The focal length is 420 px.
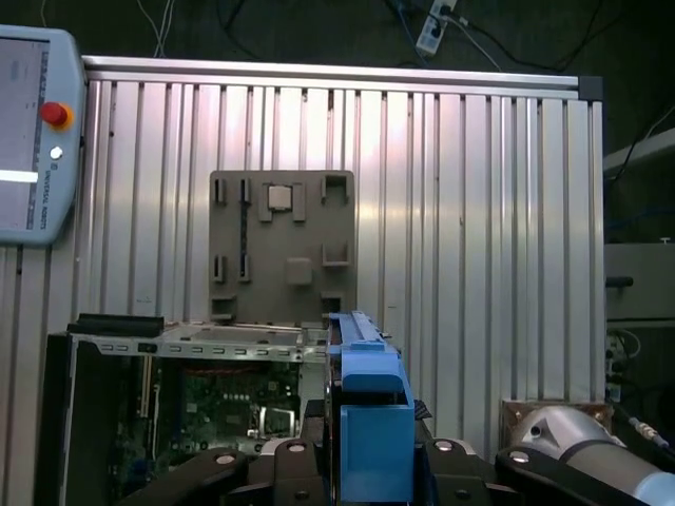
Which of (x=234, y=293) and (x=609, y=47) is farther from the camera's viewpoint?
(x=609, y=47)

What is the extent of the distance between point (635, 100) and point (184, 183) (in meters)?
1.669

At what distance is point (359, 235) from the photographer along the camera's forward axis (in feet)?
2.021

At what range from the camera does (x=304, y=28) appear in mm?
1484

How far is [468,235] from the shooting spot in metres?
0.623

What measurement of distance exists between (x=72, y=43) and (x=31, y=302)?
1.205ft

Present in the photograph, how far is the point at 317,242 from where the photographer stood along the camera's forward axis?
0.603 m

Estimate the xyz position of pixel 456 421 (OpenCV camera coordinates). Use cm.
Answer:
(17.7, 23.9, 60.8)

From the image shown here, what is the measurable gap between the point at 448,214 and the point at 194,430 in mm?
475

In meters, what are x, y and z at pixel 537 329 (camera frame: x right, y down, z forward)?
(0.301, 0.107, 0.619)

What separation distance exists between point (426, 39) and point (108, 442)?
1521 mm

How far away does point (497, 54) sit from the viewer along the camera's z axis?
1.507 metres

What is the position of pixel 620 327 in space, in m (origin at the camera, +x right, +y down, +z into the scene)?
(0.750, 0.183, 1.087)

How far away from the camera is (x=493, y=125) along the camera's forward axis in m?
0.633

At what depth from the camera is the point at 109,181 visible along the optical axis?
604 millimetres

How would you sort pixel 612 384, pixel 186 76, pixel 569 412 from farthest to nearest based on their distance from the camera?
pixel 612 384
pixel 186 76
pixel 569 412

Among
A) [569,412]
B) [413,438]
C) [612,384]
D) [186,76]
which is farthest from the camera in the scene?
[612,384]

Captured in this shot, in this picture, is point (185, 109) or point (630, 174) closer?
point (185, 109)

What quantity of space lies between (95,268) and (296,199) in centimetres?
30.6

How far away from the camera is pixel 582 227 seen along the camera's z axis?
2.064 feet

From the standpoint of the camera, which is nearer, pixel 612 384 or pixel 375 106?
pixel 375 106

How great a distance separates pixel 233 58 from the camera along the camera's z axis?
147.8 cm

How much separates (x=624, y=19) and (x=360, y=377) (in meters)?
1.988
